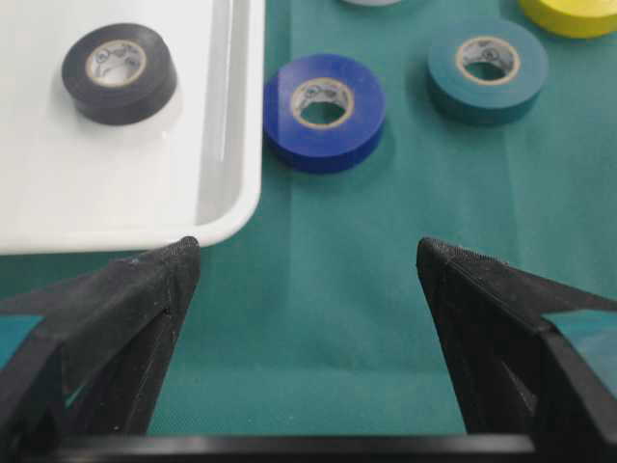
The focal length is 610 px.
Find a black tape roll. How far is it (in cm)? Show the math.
Position in the image: (119, 71)
Endpoints: (70, 94), (169, 54)
Size in pixels = sqrt((169 - 70)**2 + (94 - 54)**2) = 107 px
True size ~ 6.4 cm
Distance = focal length * true size / size in pixels = 610 * 6.4 / 107 = 36.5 cm
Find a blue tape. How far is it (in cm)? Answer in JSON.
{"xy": [335, 147], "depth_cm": 34.5}
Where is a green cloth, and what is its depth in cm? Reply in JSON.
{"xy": [309, 338], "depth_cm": 31.3}
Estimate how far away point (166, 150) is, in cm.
36.9
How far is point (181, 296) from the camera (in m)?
0.151
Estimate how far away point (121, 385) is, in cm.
12.9
